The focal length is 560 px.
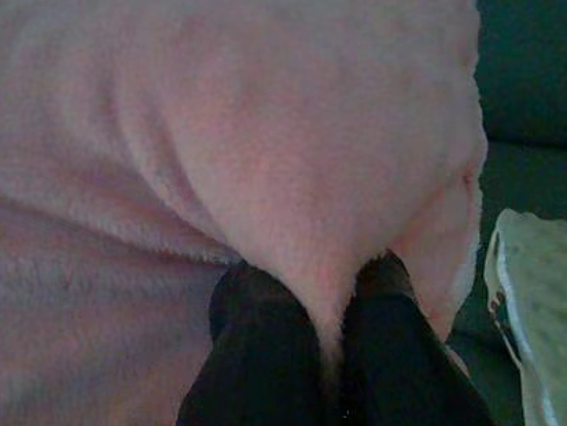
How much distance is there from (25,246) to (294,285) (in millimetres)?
48

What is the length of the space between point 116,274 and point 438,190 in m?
0.060

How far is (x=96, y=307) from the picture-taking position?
9.1cm

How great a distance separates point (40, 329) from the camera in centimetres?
8.6

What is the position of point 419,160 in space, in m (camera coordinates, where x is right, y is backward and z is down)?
(0.023, -0.097, -0.009)

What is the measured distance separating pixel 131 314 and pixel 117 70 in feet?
0.135

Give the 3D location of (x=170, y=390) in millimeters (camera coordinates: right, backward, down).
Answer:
(-18, -86, 28)

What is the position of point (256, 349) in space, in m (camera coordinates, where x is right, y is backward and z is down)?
(-0.003, -0.065, 0.016)

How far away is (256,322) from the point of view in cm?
6.8

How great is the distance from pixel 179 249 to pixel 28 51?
4.6 cm

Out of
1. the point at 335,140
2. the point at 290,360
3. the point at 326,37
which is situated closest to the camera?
the point at 290,360

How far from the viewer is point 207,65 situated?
0.092m

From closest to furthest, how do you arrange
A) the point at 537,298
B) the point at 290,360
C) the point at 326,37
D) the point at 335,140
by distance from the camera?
the point at 290,360, the point at 335,140, the point at 326,37, the point at 537,298

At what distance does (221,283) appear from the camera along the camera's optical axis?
80mm

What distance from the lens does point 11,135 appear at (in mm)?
94

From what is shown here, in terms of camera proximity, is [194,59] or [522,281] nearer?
[194,59]

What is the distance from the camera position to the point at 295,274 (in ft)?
0.237

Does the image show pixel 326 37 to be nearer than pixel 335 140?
No

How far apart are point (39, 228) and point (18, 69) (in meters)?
0.029

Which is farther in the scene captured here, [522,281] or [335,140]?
[522,281]

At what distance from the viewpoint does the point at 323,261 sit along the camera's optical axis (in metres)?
0.072

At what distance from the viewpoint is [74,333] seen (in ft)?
0.287
